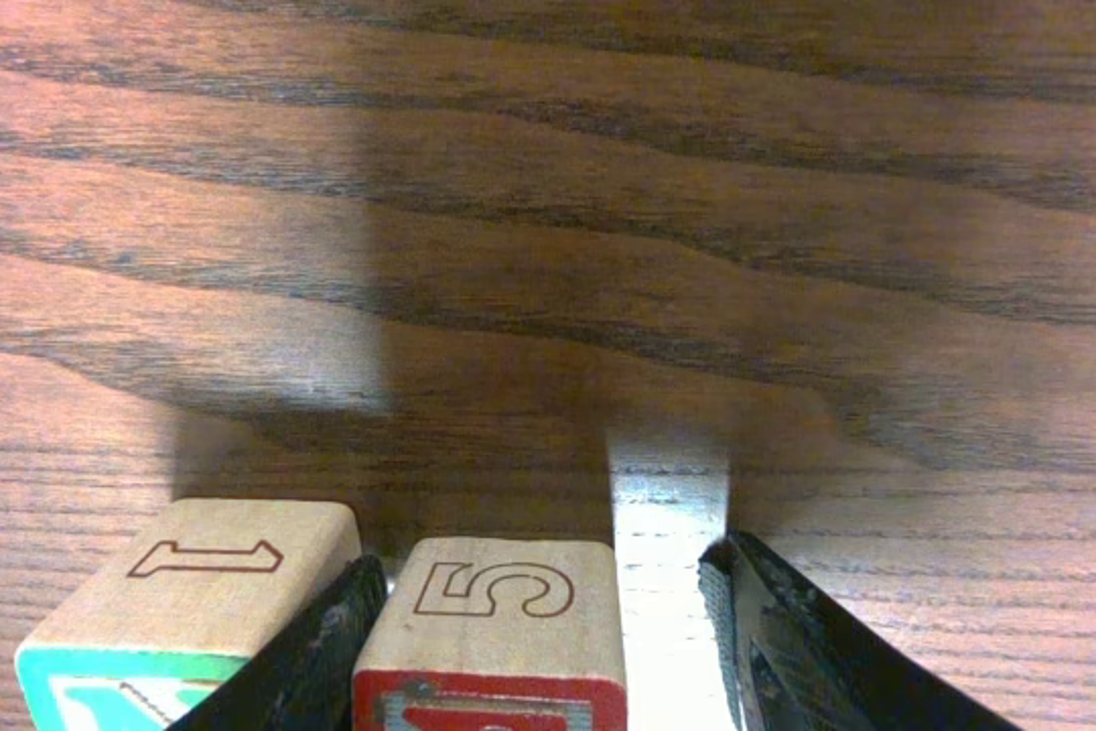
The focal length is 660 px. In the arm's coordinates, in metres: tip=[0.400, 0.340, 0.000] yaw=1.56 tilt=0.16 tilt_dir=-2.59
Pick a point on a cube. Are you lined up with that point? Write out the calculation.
Cube: pixel (492, 650)
Where the gripper would land: (539, 581)
Error right in the image ~ -0.002 m
Error up in the image ~ 0.009 m, after correcting for the viewing angle (in raw pixels, the point is below the landing spot)
Image right, in the arm's axes = (cos(yaw), sin(yaw)) = (cos(1.56), sin(1.56)) = (0.011, 1.000)
Image up, in the arm's axes = (-sin(yaw), cos(yaw)) = (-1.000, 0.011)
Move = error right * image right + error up * image up = -0.002 * (0.011, 1.000) + 0.009 * (-1.000, 0.011) = (-0.009, -0.002) m
New position = tip + move = (0.400, 0.340) + (-0.009, -0.002) = (0.391, 0.338) m
Length of the move = sqrt((-0.009)**2 + (-0.002)**2) = 0.009 m
Lined up (within 0.02 m)? 0.009 < 0.02, so yes
